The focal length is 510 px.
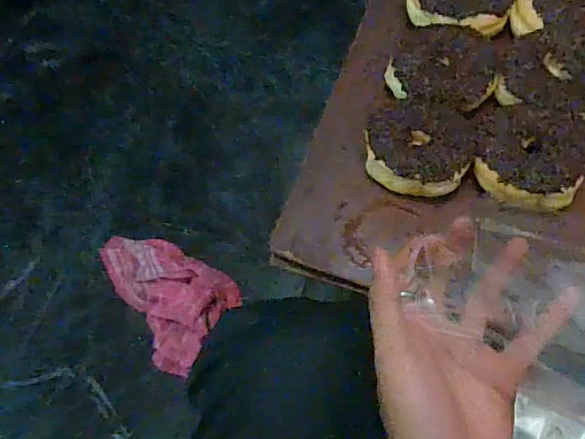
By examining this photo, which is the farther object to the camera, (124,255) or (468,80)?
(124,255)

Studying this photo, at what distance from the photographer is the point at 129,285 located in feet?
2.778

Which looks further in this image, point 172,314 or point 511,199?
point 172,314

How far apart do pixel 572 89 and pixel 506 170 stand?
105 mm

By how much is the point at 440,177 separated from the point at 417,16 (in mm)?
188

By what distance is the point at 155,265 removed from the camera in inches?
33.68

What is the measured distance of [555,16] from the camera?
0.456 m

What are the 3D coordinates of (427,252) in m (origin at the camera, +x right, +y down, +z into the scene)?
(0.083, 0.021, 0.309)

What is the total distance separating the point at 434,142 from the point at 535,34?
0.153m

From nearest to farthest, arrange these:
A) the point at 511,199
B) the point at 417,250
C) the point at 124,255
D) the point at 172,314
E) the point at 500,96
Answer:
the point at 417,250 < the point at 511,199 < the point at 500,96 < the point at 172,314 < the point at 124,255

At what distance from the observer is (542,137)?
0.398 m

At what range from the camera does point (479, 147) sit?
1.324 ft

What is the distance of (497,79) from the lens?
43.6cm

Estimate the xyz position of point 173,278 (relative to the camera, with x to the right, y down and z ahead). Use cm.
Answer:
(-18.5, 9.2, 80.3)

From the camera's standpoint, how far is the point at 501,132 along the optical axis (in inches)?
16.09

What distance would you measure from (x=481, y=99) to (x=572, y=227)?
130 millimetres

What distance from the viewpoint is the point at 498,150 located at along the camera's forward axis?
0.401 meters

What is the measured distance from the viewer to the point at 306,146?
467 mm

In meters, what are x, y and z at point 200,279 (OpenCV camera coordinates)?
(-0.142, 0.093, 0.791)

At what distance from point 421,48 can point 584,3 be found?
16.2 centimetres

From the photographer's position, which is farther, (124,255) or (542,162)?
(124,255)

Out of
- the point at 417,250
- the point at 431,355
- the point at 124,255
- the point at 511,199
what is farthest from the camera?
the point at 124,255

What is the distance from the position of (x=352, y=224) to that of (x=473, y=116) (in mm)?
138
